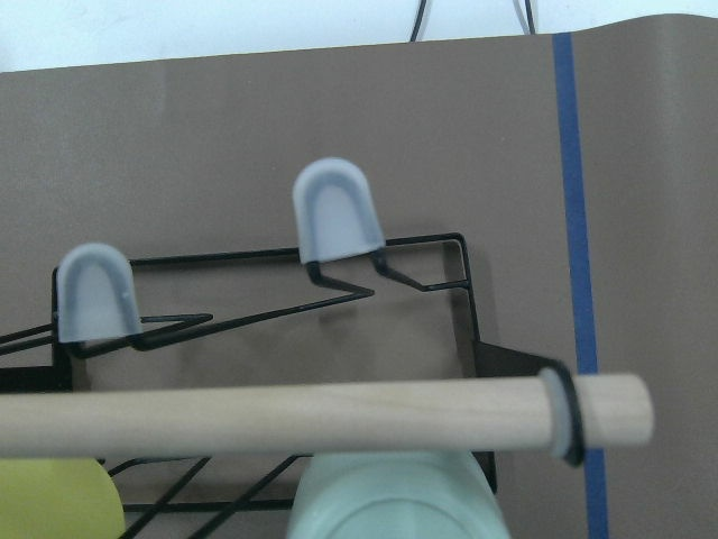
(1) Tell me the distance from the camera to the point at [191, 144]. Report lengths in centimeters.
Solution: About 30.6 cm
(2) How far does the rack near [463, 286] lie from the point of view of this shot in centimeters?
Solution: About 27.7 cm
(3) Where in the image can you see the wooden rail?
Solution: [279, 412]
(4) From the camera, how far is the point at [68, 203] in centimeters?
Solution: About 30.9 cm
